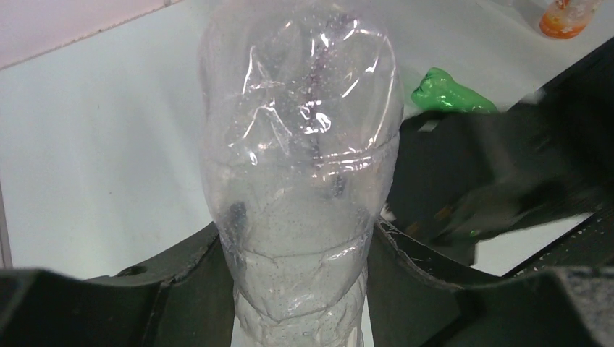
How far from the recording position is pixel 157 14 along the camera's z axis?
60.5 centimetres

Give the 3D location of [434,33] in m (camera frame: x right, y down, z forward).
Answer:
(0.225, -0.252, 0.553)

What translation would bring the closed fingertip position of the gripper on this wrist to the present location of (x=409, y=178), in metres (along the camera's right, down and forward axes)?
(0.052, -0.015, 0.005)

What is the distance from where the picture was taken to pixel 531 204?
145mm

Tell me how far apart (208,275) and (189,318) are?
0.014 meters

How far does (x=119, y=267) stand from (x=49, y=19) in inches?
18.80

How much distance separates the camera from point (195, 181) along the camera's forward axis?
454mm

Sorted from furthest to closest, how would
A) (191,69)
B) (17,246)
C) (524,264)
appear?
(191,69), (17,246), (524,264)

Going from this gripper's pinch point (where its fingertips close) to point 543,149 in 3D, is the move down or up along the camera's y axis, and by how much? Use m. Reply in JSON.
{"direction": "up", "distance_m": 0.030}

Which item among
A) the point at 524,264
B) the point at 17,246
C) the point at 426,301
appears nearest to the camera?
the point at 426,301

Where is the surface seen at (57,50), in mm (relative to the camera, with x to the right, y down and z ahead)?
(-471, -231, 576)

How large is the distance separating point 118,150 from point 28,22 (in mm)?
307

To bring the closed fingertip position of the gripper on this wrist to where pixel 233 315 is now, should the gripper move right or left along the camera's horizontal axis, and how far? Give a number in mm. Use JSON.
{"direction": "left", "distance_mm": 25}

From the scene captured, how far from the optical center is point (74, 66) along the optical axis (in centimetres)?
55.7

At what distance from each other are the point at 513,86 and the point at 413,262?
0.544m

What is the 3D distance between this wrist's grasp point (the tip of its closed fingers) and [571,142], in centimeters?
14.0

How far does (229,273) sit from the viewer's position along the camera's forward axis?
0.105 m

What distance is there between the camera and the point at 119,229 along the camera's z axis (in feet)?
1.406

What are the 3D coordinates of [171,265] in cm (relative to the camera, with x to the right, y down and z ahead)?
(-3.5, 2.3, 7.9)

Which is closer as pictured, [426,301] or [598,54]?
[426,301]

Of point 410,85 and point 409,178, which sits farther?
point 410,85

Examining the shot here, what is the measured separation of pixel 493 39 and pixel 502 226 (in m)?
0.511

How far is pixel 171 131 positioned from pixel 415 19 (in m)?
0.473

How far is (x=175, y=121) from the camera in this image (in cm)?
49.9

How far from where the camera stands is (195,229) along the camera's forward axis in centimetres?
42.5

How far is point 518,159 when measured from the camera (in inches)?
5.27

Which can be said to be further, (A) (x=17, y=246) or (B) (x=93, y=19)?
(B) (x=93, y=19)
